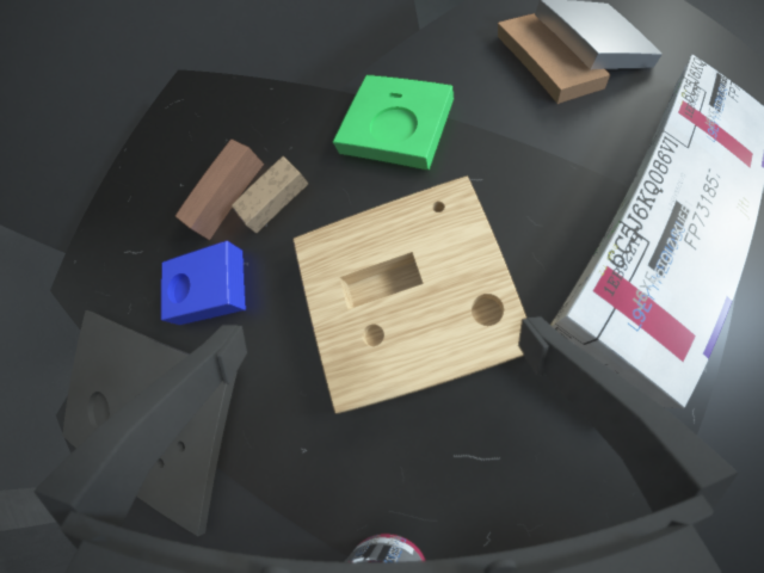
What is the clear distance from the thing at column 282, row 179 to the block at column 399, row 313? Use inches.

1.5 inches.

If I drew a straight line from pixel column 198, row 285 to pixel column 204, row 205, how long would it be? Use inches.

2.4 inches.

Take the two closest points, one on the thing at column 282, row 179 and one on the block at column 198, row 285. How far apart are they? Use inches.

0.7 inches.

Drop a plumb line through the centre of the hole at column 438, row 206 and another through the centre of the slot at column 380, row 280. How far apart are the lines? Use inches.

2.2 inches.

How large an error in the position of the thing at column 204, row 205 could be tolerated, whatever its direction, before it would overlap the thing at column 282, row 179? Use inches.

0.5 inches.

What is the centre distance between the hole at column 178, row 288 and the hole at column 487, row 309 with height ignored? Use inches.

8.1 inches.

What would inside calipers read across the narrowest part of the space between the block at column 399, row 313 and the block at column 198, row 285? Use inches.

2.0 inches.

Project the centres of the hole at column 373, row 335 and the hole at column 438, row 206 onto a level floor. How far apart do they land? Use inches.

3.3 inches.

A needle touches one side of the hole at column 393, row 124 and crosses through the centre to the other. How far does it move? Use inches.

1.3 inches.

